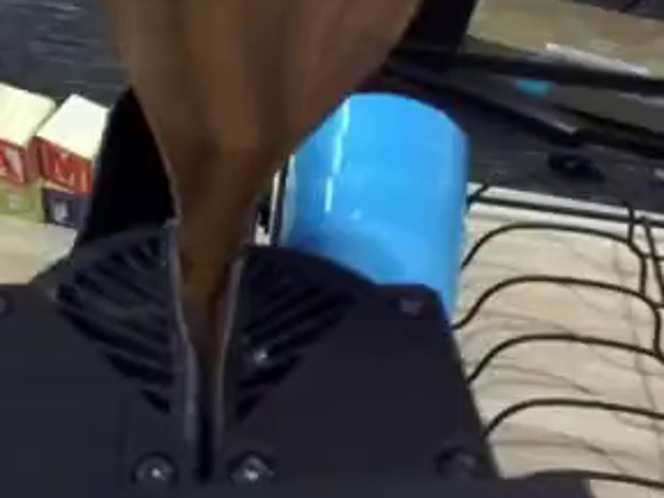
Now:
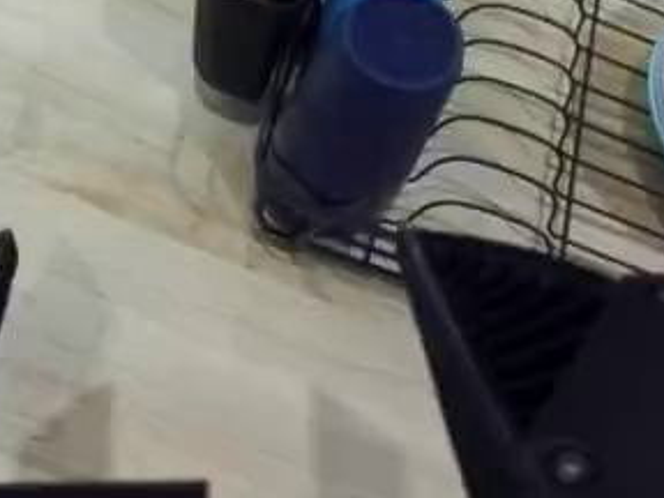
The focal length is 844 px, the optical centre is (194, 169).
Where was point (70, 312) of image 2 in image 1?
out of view
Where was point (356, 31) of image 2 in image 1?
out of view
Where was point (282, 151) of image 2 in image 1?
out of view
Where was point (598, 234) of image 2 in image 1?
out of view
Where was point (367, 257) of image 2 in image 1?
out of view
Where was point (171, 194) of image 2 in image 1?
out of view
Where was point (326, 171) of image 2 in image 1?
out of view
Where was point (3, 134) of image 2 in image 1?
out of view
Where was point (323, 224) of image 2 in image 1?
out of view
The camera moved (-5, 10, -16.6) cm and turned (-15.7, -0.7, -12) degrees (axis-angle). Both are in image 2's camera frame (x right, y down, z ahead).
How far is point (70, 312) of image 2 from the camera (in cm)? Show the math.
Same point in image 1: out of view, so can't triangulate
Estimated depth ~ 44.0 cm
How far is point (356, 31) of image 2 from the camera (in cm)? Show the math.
Same point in image 1: out of view, so can't triangulate
Estimated depth ~ 34.3 cm
